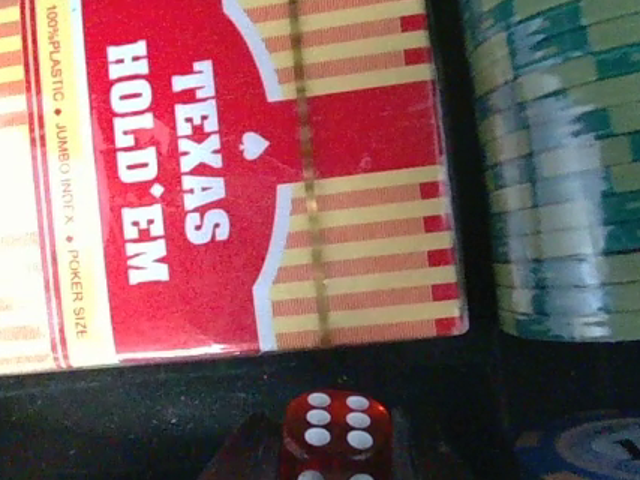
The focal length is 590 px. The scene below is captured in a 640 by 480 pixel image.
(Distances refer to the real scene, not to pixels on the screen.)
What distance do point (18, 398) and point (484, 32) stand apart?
0.364 feet

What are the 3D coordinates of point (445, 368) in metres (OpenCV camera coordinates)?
(0.021, 0.021, 0.096)

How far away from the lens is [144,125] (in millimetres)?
95

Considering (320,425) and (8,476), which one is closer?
(320,425)

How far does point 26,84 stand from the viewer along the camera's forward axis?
0.10m

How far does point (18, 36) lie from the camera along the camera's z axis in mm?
99

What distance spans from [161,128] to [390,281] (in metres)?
0.04

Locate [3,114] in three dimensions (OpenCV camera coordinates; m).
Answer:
(-0.054, -0.021, 0.099)

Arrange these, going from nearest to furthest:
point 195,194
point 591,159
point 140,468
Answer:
point 591,159 → point 195,194 → point 140,468

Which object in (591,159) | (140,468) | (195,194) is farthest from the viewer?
(140,468)

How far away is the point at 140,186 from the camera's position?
95mm

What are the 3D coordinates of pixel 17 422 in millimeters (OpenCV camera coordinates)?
(-61, 37, 120)

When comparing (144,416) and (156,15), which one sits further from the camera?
(144,416)

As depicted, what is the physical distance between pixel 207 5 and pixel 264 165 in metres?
0.03

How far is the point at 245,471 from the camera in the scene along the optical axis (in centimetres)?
6.9

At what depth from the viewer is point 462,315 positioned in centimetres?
8.8

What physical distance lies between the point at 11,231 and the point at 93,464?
5.1 centimetres

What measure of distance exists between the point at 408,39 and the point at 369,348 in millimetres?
51

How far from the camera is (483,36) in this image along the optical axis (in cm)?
8.2

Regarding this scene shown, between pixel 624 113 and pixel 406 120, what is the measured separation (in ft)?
0.10

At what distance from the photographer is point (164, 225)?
9.5 cm

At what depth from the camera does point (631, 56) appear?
2.68 inches
